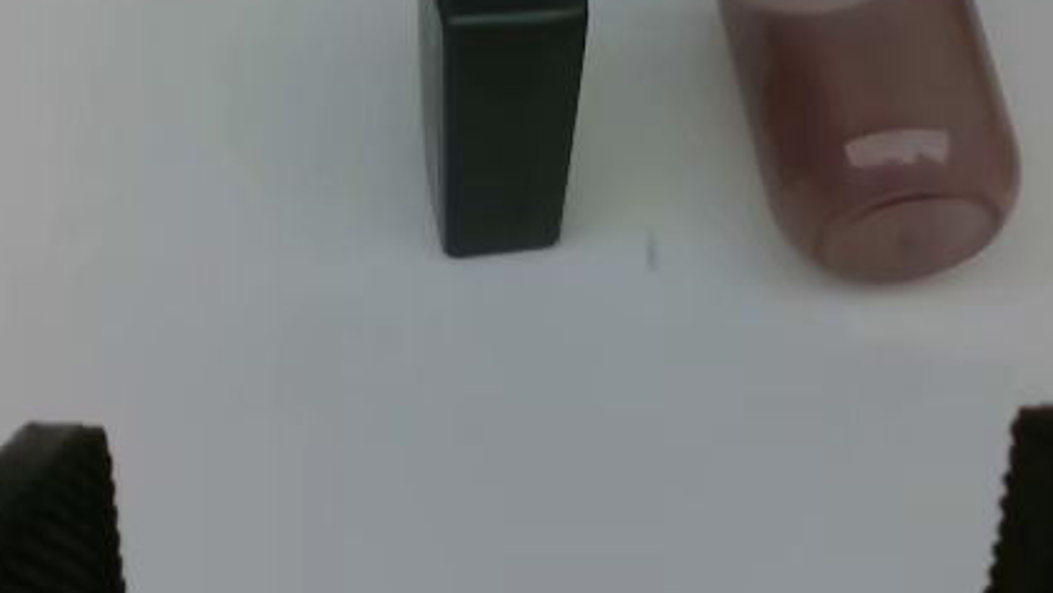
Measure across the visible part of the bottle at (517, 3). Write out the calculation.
Actual size: about 3.8 cm
Endpoints: (418, 6), (586, 2)
Apparent size = sqrt((586 - 418)^2 + (6 - 2)^2) = 168 px
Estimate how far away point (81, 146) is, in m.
0.44
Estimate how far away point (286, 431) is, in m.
0.38
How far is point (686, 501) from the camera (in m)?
0.37
